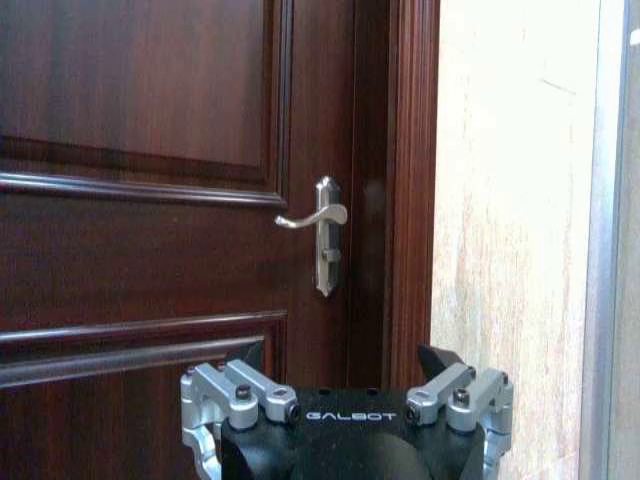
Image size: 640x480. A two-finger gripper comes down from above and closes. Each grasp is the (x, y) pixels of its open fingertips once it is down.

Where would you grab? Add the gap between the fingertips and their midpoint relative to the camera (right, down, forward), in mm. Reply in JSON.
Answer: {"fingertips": [[305, 204], [307, 233]], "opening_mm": 34, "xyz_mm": [-30, -28, 502]}

